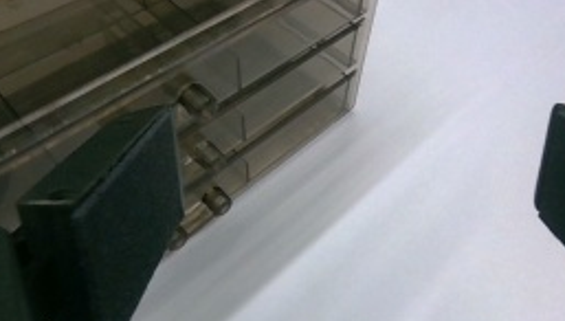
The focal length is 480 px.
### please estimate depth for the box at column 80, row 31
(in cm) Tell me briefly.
About 25.5 cm.

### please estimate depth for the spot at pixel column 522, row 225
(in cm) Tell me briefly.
About 24.8 cm.

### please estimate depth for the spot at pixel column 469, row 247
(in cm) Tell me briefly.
About 24.0 cm.

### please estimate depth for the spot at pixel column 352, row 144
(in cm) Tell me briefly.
About 27.7 cm.

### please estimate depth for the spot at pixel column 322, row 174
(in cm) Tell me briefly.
About 26.4 cm.

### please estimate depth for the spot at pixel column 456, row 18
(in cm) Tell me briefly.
About 34.9 cm.

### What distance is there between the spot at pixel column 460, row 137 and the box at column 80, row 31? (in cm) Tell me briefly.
22.0 cm

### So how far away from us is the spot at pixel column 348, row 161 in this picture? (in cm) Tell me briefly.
That's 26.9 cm.

